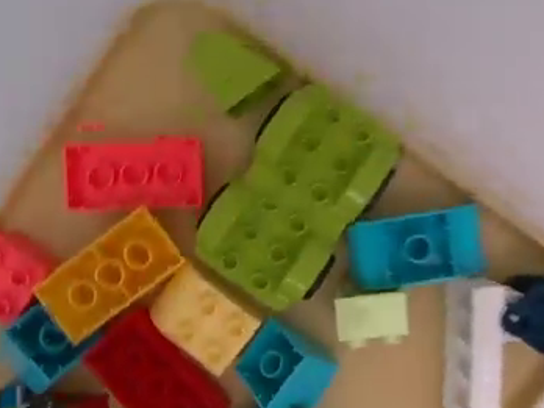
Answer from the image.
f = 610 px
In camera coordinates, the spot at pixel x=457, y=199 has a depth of 29.4 cm.
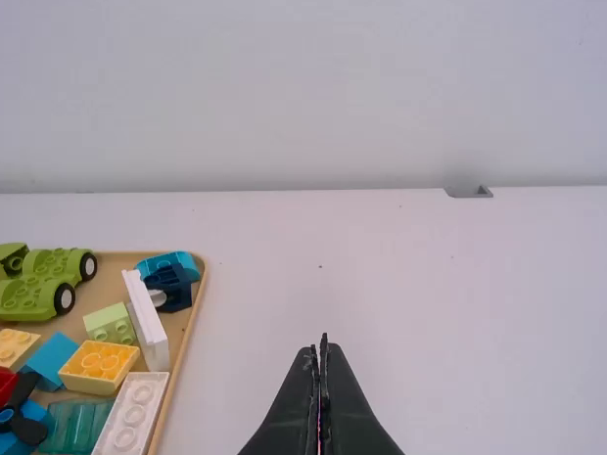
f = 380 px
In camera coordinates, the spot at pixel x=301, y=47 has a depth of 48.7 cm.
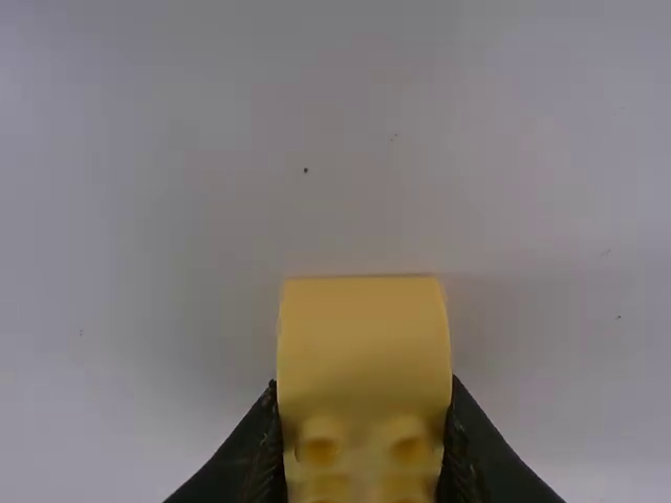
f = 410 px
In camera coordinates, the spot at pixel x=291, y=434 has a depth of 7.9 cm.
